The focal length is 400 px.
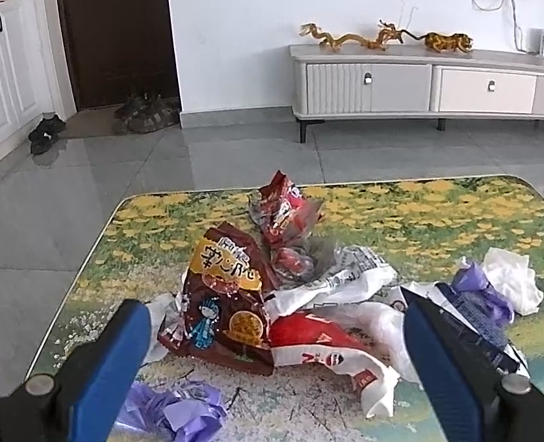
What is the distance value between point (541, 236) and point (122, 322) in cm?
47.1

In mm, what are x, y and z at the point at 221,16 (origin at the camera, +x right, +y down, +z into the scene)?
(-249, -992, 1759)

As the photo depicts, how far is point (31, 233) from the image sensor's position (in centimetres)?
133.5

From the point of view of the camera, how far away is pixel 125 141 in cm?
201.4

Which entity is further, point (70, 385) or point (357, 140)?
point (357, 140)

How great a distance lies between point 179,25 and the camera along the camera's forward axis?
1791 mm

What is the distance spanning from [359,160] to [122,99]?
1.777m

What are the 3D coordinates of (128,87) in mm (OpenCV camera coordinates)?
(-987, -901, 2501)

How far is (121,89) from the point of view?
2.511 meters

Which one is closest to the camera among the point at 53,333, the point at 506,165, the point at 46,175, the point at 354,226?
the point at 53,333

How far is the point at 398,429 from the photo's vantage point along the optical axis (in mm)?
242

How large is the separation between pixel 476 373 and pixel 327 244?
309 mm

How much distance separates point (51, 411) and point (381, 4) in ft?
6.716

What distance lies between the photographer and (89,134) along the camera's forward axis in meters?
2.141

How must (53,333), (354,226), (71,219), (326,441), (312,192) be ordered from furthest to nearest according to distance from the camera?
(71,219), (312,192), (354,226), (53,333), (326,441)

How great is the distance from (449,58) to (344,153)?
0.664m

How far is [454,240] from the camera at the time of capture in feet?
1.360

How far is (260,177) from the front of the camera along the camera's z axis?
157.0cm

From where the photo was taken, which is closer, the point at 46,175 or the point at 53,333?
the point at 53,333

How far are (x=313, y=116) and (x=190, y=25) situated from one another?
0.783m

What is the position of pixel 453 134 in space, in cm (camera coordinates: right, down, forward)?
(91.5, -42.3, 182.8)

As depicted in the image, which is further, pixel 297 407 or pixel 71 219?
pixel 71 219

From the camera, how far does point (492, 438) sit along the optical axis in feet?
0.196
